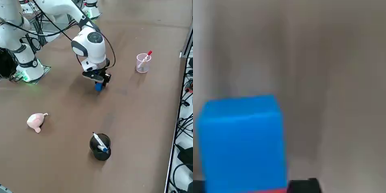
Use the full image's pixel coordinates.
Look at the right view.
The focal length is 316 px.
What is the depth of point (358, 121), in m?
0.170
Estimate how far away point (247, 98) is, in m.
0.157
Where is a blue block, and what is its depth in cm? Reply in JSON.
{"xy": [243, 150], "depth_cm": 13.1}
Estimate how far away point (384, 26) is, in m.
0.157
